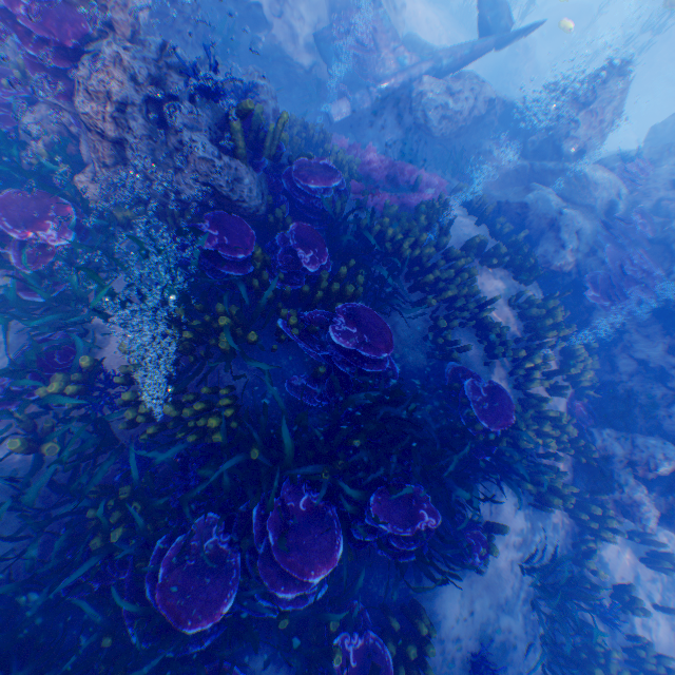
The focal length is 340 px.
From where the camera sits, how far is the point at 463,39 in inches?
936

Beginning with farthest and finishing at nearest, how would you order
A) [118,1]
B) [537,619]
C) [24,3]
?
[537,619] → [118,1] → [24,3]

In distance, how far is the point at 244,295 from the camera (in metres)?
4.84

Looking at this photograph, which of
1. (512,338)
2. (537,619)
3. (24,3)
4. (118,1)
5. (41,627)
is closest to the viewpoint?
(41,627)

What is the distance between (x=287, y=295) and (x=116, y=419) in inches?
122

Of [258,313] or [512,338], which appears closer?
[258,313]

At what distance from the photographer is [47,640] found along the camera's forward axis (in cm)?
402

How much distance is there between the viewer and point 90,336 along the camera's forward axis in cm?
513

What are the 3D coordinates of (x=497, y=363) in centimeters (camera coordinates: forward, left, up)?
(752, -356, -58)

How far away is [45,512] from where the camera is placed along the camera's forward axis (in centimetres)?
445

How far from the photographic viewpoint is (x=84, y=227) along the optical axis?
17.9 ft

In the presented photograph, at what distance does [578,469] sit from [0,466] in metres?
10.7

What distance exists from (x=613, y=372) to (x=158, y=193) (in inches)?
445

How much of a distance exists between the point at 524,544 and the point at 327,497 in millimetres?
5047

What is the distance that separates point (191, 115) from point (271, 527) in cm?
550

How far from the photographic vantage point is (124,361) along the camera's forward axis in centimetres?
510

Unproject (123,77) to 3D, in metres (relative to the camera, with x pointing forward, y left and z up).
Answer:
(4.29, 2.71, 3.30)

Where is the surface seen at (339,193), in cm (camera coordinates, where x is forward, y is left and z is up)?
(717, -3, 306)

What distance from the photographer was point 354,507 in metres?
4.49

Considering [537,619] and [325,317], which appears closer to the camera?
[325,317]

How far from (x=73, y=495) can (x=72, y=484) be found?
0.70m

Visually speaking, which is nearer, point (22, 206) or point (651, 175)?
point (22, 206)

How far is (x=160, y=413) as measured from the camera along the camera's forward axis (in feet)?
16.4
